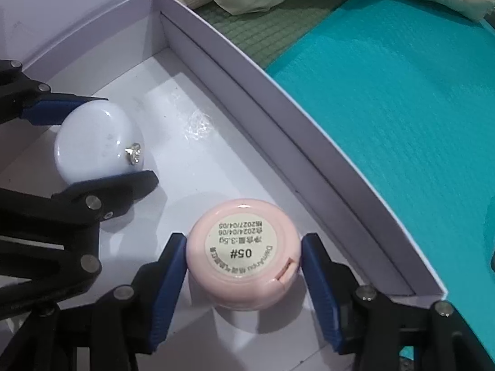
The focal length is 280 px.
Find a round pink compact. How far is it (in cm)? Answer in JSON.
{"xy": [244, 248], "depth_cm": 9.8}
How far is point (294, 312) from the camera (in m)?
0.124
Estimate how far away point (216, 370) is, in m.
0.113
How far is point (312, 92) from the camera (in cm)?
17.6
